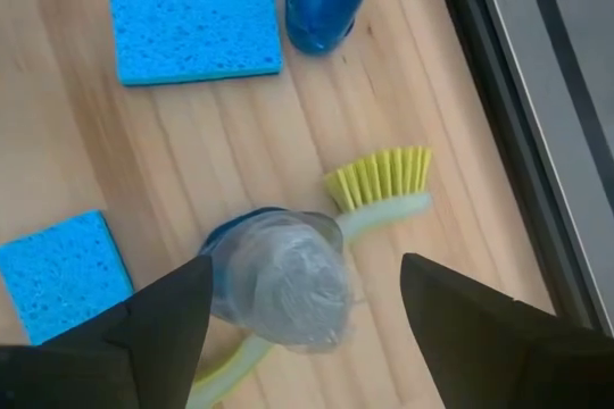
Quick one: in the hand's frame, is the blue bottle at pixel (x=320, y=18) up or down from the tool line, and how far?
It's 8.3cm up.
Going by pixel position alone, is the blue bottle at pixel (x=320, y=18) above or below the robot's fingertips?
The blue bottle at pixel (x=320, y=18) appears above the robot's fingertips in the photo.
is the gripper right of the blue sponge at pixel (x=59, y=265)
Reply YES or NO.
YES.
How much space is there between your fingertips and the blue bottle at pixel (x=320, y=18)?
The gap is 16.5cm.
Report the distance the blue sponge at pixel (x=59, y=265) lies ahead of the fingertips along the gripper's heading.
Estimated 9.4cm.
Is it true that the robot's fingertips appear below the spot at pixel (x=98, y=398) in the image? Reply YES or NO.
NO.
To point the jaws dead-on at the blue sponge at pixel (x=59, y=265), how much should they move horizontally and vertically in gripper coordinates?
Move the gripper 13.9cm left and 5.3cm down.
